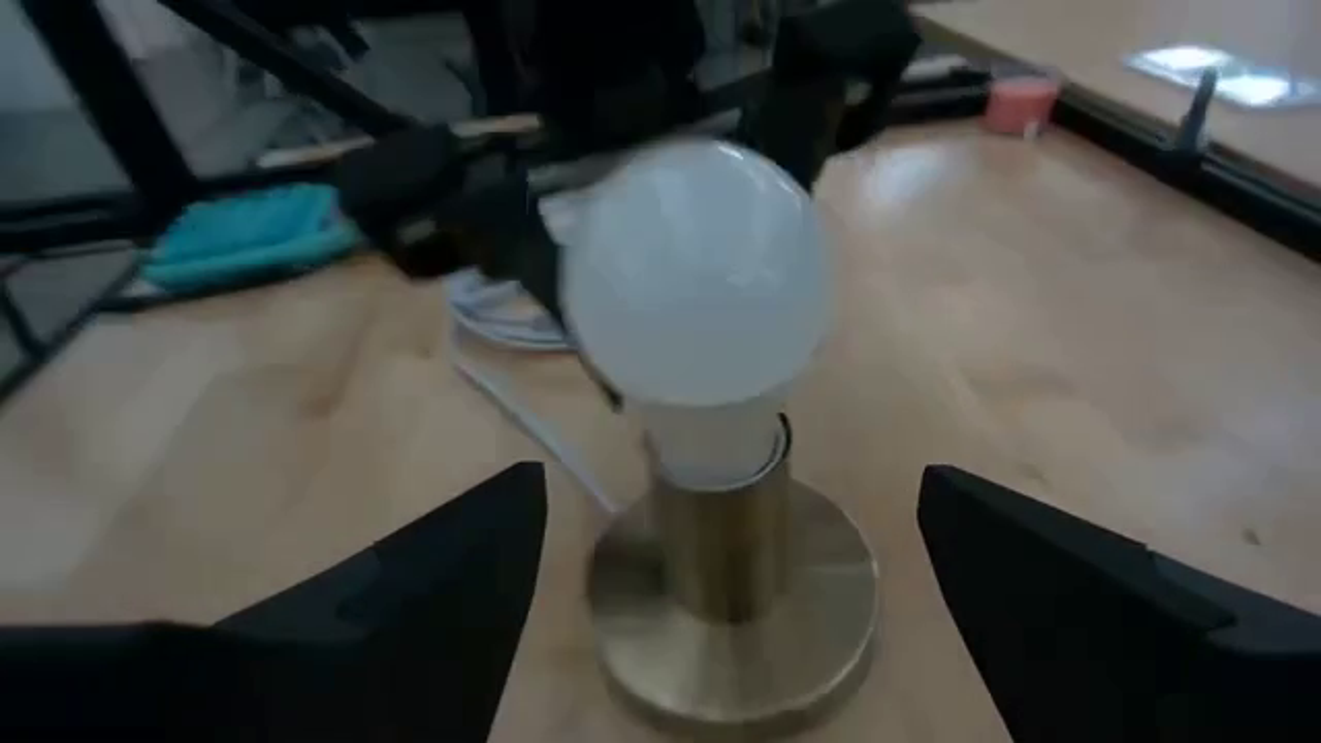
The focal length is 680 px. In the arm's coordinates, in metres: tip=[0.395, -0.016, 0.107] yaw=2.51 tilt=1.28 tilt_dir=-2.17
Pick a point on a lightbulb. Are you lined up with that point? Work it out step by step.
Lightbulb: at (694, 256)
Spot straight below the gripper: below the picture
Error right in the picture ≈ -0.003 m
Error up in the picture ≈ 0.047 m
Picture right, in the arm's axes = (cos(yaw), sin(yaw)) = (cos(2.51), sin(2.51)) = (-0.807, 0.590)
Picture up, in the arm's axes = (-sin(yaw), cos(yaw)) = (-0.590, -0.807)
Move = error right · picture right + error up · picture up = -0.003 · (-0.807, 0.590) + 0.047 · (-0.590, -0.807) = (-0.025, -0.040) m
New position = tip + move = (0.395, -0.016) + (-0.025, -0.040) = (0.370, -0.056) m
Length of the move = √((-0.025)² + (-0.040)²) = 0.047 m
Lined up (within 0.02 m)? 0.047 ≥ 0.02, so no
